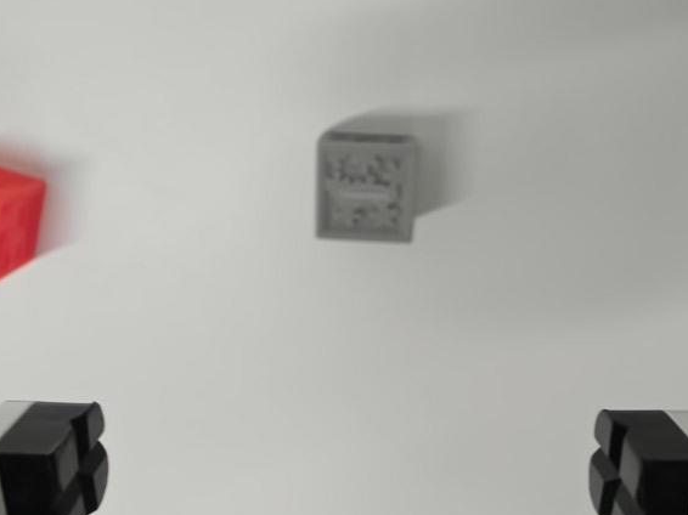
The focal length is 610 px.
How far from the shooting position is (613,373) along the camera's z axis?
0.412 metres

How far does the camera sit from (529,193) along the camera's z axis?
14.98 inches

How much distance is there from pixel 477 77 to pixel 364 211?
0.109m

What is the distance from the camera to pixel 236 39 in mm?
362

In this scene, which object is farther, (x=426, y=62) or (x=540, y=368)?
(x=540, y=368)

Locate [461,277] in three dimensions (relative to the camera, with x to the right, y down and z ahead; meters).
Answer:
(0.076, 0.013, 0.397)

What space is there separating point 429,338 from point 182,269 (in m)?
0.169

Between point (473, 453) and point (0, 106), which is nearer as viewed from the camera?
point (0, 106)

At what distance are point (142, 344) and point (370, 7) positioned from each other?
10.22 inches

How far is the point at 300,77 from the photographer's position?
36.7 cm

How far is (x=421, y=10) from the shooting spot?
1.160 feet

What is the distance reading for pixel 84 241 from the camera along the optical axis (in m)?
0.401

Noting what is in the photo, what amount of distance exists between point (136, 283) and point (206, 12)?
174 millimetres

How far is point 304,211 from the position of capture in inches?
15.33

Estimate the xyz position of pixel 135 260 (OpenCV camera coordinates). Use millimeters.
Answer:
(-134, 2, 403)

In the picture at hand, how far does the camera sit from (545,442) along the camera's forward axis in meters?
0.429

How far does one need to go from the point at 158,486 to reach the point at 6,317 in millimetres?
158

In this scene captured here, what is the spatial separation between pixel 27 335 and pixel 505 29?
0.362 metres

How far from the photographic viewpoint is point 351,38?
359mm

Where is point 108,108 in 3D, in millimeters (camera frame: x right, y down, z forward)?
(-141, -89, 376)

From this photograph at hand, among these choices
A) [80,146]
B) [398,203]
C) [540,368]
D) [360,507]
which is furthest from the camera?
[360,507]

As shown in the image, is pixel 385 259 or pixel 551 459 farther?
pixel 551 459

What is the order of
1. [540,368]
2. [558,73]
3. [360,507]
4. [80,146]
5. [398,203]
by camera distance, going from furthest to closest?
[360,507] → [540,368] → [80,146] → [558,73] → [398,203]
